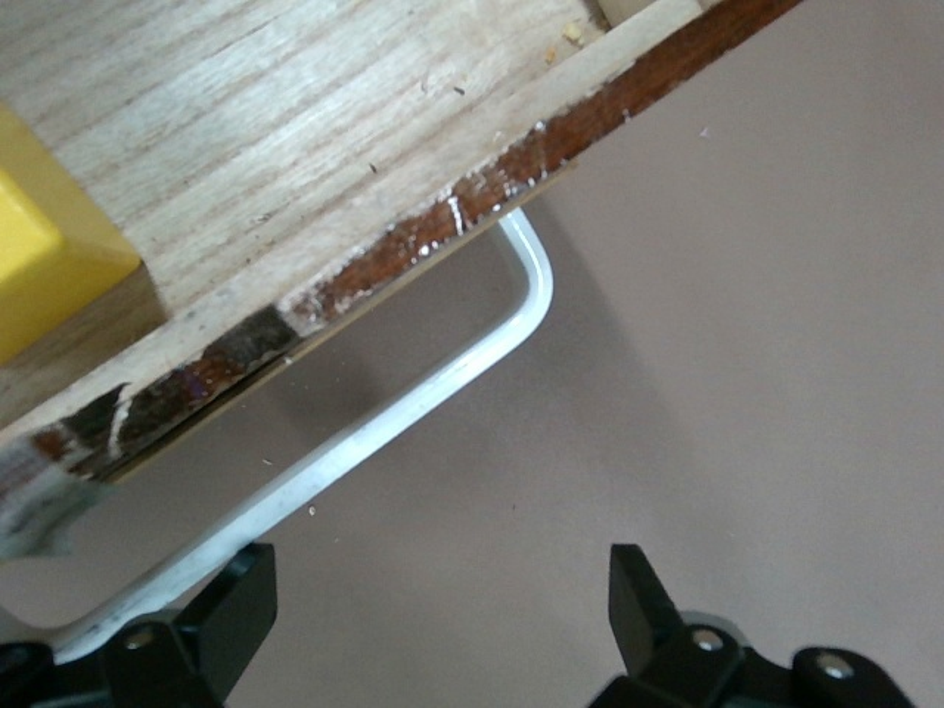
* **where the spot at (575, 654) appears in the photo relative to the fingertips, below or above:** below
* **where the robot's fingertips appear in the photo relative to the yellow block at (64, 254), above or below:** below
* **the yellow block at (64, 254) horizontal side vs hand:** left
